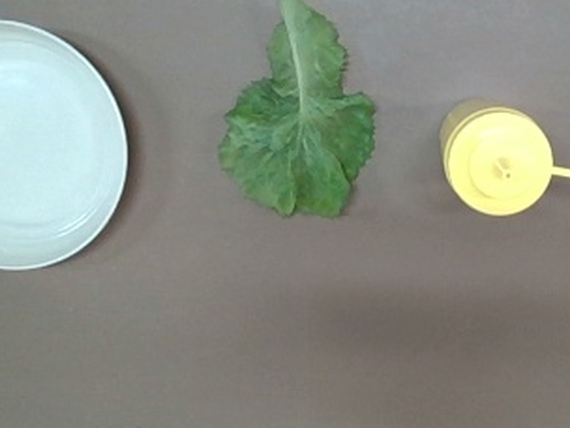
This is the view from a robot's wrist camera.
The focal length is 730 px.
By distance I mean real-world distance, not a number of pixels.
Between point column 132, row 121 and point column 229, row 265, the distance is 14.2 cm.
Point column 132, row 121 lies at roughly 61.7 cm from the camera.
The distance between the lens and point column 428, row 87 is 56.6 cm.
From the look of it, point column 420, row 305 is 60.2 cm from the camera.
